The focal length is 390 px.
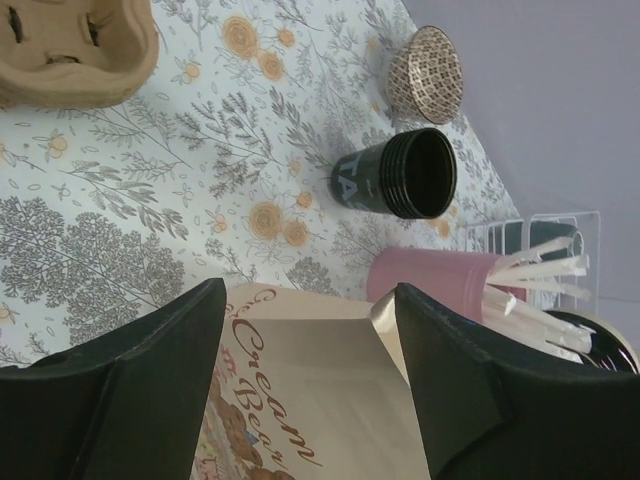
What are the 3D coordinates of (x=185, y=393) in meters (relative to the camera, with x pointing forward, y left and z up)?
(0.109, 0.035, -0.042)

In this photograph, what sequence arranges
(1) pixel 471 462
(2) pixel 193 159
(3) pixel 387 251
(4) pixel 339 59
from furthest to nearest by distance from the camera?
(3) pixel 387 251 → (4) pixel 339 59 → (2) pixel 193 159 → (1) pixel 471 462

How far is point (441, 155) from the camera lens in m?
0.408

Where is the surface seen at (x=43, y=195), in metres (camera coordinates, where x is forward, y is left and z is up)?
(0.290, 0.201, 0.036)

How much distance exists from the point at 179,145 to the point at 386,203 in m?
0.202

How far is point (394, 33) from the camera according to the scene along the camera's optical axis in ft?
1.711

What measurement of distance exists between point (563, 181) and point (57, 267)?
0.751 meters

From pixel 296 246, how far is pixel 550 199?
1.820 feet

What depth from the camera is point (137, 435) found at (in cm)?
7.9

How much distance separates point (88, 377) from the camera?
0.062m

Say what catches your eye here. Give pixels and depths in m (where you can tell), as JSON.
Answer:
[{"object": "cardboard cup carrier", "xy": [71, 50], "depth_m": 0.268}, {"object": "bag", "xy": [330, 400]}]

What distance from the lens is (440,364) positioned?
100mm

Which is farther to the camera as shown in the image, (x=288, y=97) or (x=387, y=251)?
(x=387, y=251)

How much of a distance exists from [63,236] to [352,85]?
1.162 feet

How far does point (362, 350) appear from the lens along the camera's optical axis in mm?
176

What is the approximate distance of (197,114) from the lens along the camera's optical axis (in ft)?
1.182

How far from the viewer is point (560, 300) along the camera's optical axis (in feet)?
2.844
